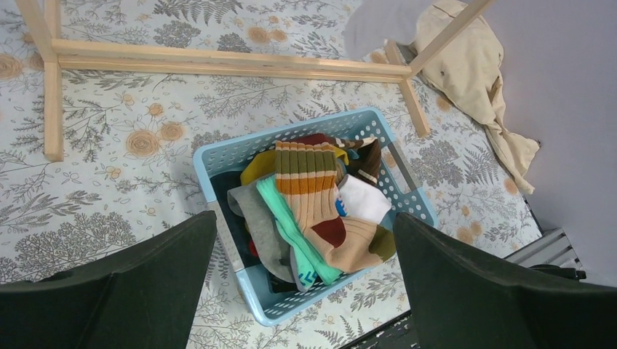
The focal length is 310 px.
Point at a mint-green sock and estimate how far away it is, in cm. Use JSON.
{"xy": [328, 273], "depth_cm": 36.6}
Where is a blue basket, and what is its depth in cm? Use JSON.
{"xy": [223, 156], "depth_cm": 39.0}
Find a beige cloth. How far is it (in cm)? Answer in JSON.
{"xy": [461, 72], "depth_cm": 66.4}
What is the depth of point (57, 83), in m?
0.376
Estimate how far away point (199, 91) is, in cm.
47.0
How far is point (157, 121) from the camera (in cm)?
42.8
